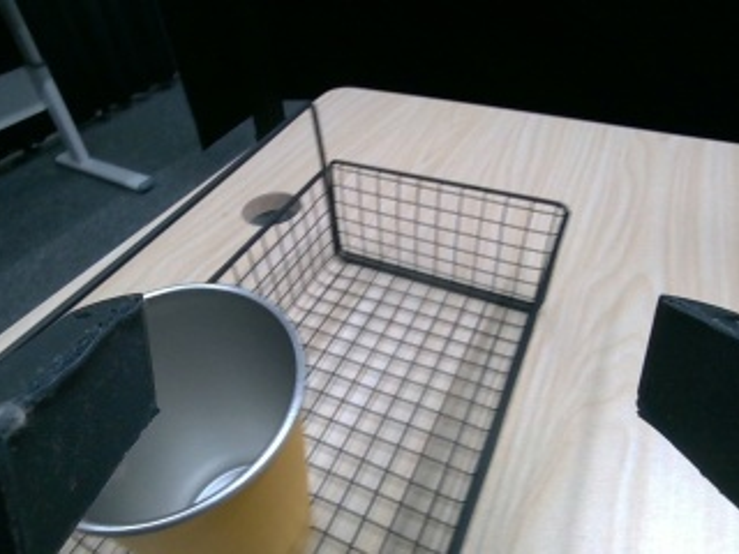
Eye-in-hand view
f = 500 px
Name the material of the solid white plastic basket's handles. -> The basket is black wire mesh, not solid white plastic.
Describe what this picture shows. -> A yellow cup with a silver interior stands at a black wire basket on a light wood table, with dark gripper fingers at the left and right edges.
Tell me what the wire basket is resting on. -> The wire basket is on a light wood tabletop.
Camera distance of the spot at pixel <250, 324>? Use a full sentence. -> The spot at pixel <250, 324> is at a depth of 7.0 in.
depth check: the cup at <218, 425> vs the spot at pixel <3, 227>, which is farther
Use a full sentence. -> For the cup at <218, 425> versus the spot at pixel <3, 227>, the deeper object is the spot at pixel <3, 227>.
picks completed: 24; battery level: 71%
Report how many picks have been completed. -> 24 picks have been completed.
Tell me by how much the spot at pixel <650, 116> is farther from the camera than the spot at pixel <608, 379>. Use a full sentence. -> In this image, the spot at pixel <650, 116> is behind the spot at pixel <608, 379> by roughly 13.5 in.
